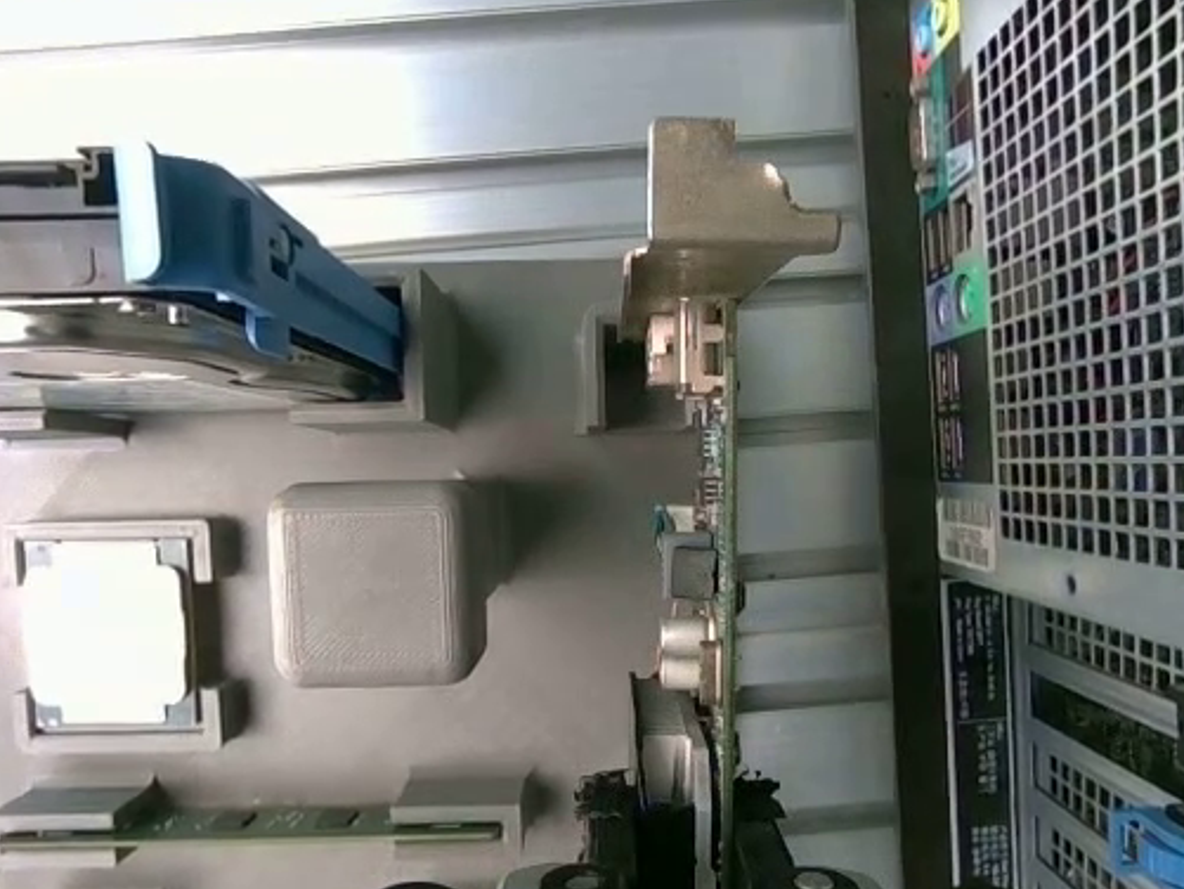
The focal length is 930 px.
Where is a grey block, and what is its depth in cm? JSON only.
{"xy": [384, 573], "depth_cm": 12.9}
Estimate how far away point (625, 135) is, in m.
0.265
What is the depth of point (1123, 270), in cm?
15.9
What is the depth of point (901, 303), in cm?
25.3
